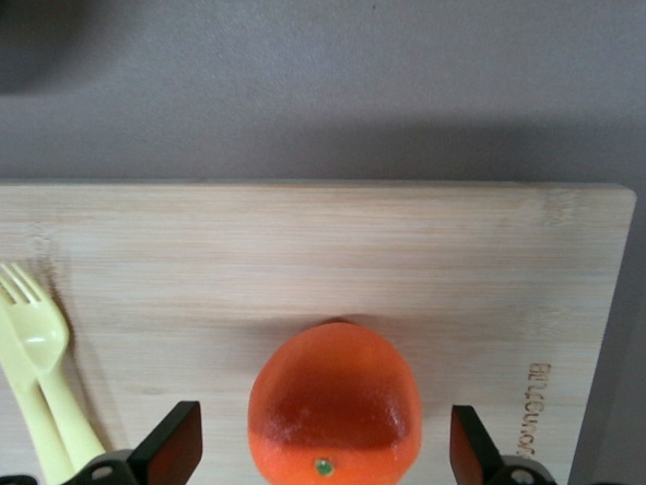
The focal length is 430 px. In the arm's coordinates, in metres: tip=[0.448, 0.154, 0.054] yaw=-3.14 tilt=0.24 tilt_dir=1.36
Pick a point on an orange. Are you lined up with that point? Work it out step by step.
Orange: pixel (333, 411)
Spot straight below the gripper: (326, 427)
Offset right in the image ≈ 0.004 m
Offset up in the image ≈ 0.010 m
Image right, in the arm's axes = (cos(yaw), sin(yaw)) = (cos(-3.14), sin(-3.14)) = (-1.000, -0.002)
Image up, in the arm's axes = (-sin(yaw), cos(yaw)) = (0.002, -1.000)
Move = offset right × image right + offset up × image up = 0.004 × (-1.000, -0.002) + 0.010 × (0.002, -1.000) = (-0.004, -0.010) m
Target = tip + move = (0.448, 0.154) + (-0.004, -0.010) = (0.444, 0.144) m
Length of the move = √((-0.004)² + (-0.010)²) = 0.011 m
Lined up (within 0.02 m)? 0.011 < 0.02, so yes
